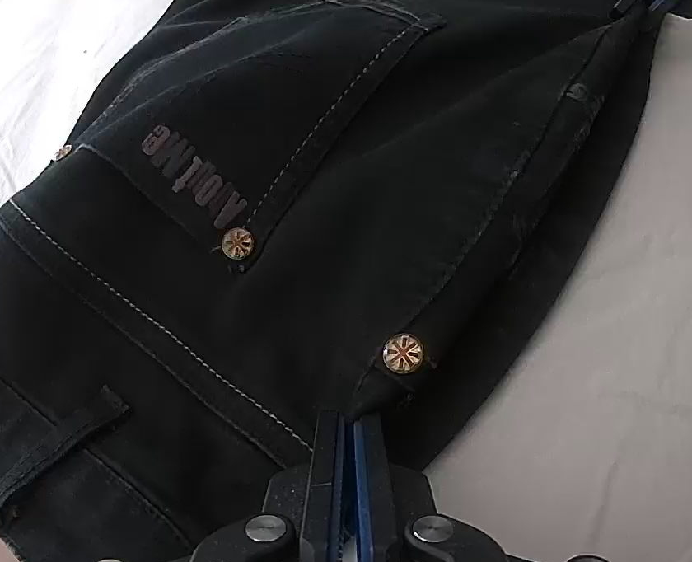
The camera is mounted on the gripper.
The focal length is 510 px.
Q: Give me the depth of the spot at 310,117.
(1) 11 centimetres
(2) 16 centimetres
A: 2
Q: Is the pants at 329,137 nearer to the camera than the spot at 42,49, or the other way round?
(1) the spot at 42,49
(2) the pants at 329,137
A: 2
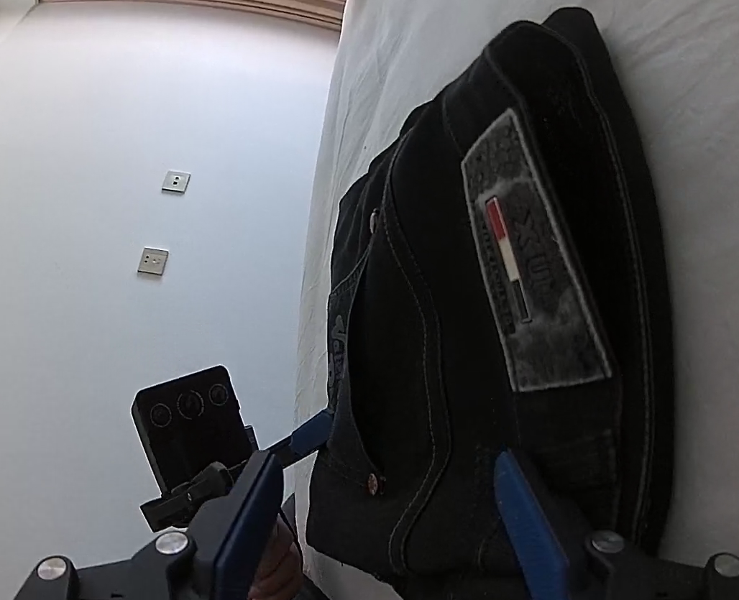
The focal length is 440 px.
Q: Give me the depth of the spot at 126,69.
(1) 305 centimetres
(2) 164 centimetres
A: 2
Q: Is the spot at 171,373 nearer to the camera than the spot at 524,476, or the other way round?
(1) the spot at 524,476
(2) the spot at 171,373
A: 1
